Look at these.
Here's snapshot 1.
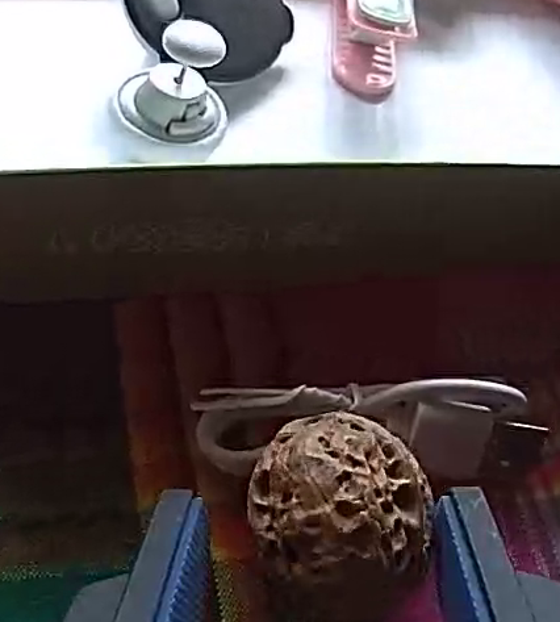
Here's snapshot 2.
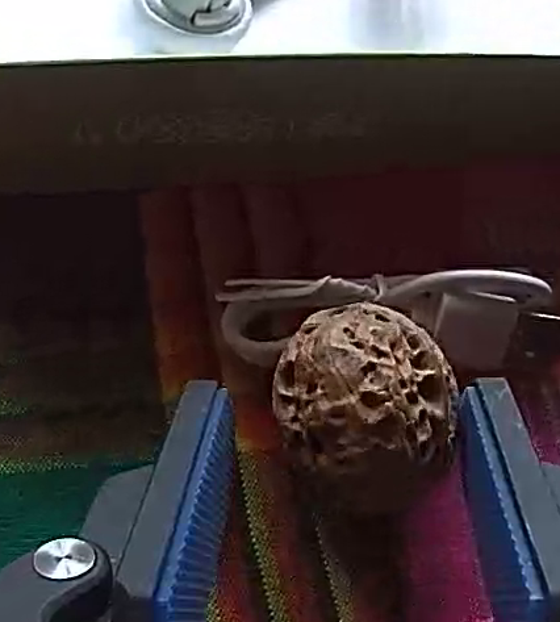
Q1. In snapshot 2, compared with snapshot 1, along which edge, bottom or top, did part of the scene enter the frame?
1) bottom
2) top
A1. 1

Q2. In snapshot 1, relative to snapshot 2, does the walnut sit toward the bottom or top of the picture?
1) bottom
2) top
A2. 1

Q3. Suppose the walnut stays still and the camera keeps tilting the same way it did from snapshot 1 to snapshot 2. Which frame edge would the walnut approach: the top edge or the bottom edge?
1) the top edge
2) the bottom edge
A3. 1

